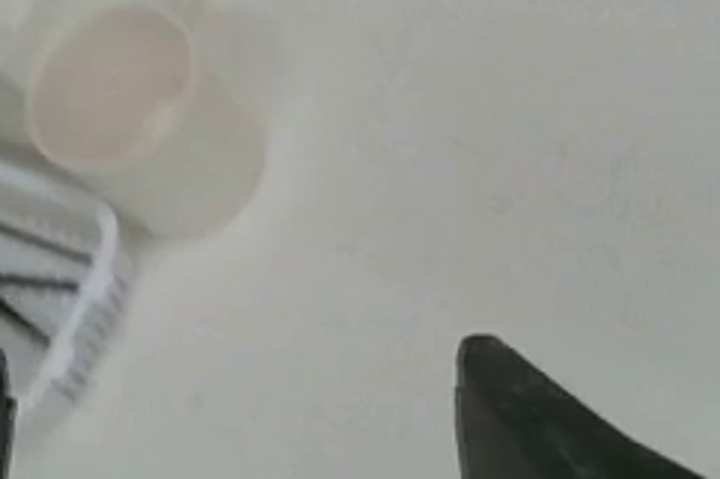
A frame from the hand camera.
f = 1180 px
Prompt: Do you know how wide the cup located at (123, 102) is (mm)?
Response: 65

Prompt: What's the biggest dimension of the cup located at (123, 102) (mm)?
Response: 106

